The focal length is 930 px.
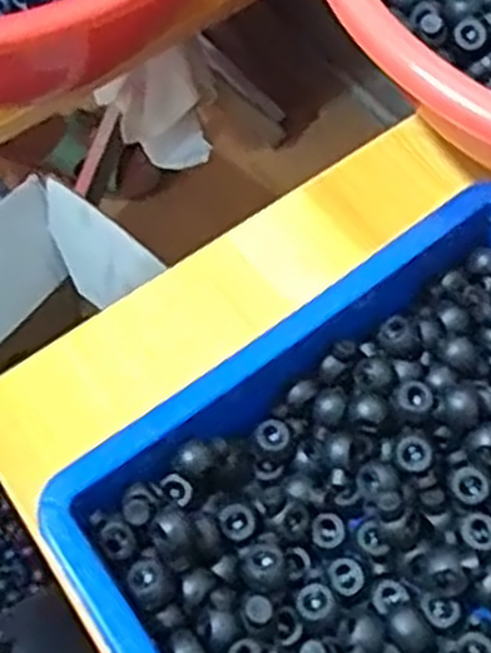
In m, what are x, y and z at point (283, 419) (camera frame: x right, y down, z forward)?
(0.016, 0.038, 0.410)

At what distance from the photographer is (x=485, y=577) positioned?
380 millimetres

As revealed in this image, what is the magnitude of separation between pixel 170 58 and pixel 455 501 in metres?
0.45

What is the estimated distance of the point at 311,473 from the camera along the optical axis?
0.41 meters

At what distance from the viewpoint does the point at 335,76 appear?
102.4 centimetres

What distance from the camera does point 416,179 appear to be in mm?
526

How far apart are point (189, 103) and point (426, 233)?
0.39 meters

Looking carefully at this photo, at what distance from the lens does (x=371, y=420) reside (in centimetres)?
40.3

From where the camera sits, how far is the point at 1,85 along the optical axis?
0.46m

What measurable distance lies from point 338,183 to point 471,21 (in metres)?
0.12

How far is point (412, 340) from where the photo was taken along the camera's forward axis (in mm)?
418

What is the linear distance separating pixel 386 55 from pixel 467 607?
23.3 centimetres

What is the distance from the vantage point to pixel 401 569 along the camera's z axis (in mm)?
394

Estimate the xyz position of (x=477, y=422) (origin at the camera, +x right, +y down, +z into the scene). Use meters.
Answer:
(0.094, 0.037, 0.395)

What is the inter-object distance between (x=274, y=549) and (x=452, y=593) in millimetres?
69

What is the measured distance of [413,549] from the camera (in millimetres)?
393

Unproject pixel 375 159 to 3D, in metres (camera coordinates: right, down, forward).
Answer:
(0.072, -0.094, 0.514)
